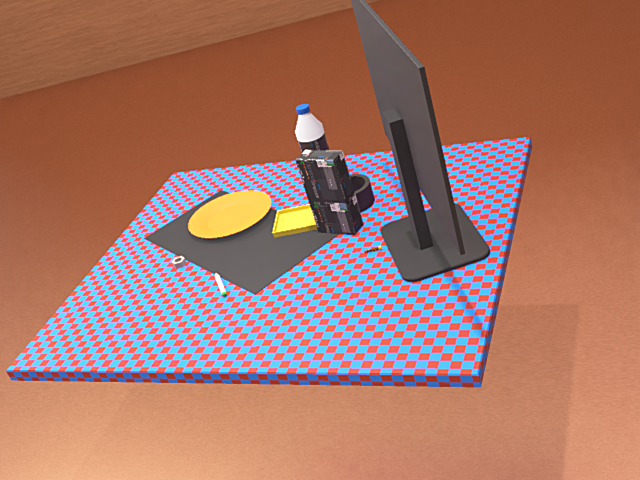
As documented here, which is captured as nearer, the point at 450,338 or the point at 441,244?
the point at 450,338

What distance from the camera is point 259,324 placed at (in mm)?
1556

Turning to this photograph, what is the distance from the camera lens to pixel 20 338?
2.96 metres

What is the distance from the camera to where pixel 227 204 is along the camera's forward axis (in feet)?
6.51

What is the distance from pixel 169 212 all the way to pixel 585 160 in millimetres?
1582

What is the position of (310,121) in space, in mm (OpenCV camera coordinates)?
(-21, -267, 1905)

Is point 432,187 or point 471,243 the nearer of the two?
point 432,187

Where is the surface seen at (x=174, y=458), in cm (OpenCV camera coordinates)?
(-38.5, 57.9, 223.5)

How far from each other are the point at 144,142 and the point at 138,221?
2.27m

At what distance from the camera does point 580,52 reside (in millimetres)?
3720

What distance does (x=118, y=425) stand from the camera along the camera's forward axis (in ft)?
7.92

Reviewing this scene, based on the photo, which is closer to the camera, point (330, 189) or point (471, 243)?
point (471, 243)

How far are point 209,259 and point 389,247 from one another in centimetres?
40.8

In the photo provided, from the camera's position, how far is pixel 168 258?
1.86m

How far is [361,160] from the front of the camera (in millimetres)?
2007

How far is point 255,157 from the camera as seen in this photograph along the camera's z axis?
12.195 feet

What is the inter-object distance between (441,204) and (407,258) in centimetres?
24.6
